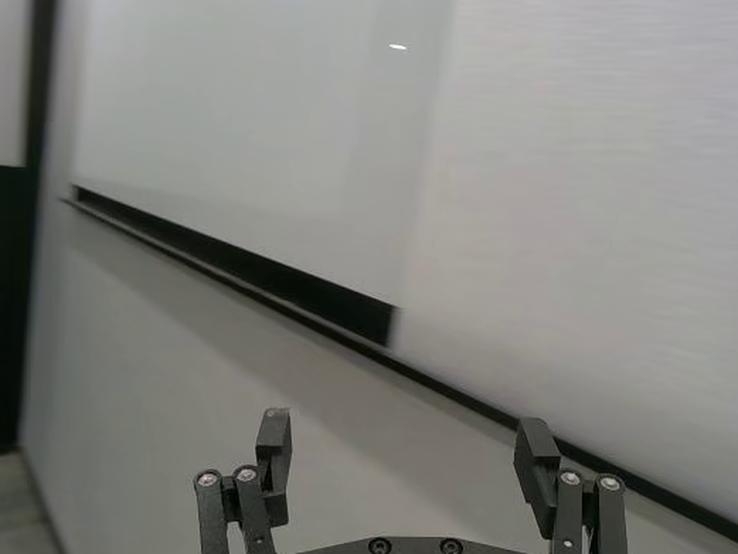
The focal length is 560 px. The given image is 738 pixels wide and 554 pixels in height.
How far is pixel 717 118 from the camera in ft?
1.212

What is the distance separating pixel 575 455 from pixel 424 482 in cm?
14.2

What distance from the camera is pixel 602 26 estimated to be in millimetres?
396

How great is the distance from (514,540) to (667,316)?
0.228 m

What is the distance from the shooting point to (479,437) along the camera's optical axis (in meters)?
0.477

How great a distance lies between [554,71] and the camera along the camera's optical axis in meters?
0.412

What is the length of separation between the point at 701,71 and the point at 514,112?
12.5 cm

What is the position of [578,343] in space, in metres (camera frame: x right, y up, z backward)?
(0.157, -0.050, -0.417)

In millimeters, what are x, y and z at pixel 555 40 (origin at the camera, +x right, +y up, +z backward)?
(137, 174, -410)

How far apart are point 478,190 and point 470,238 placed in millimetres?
39

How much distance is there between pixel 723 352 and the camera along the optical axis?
37.7cm

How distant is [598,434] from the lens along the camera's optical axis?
1.364 feet

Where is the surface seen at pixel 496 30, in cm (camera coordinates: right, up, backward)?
(10.0, 19.3, -43.7)

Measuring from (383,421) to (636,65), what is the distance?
1.187 ft

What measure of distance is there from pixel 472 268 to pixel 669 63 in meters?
0.198

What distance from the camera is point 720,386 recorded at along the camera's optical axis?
0.379 metres

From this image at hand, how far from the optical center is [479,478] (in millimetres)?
479

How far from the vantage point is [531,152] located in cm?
42.2
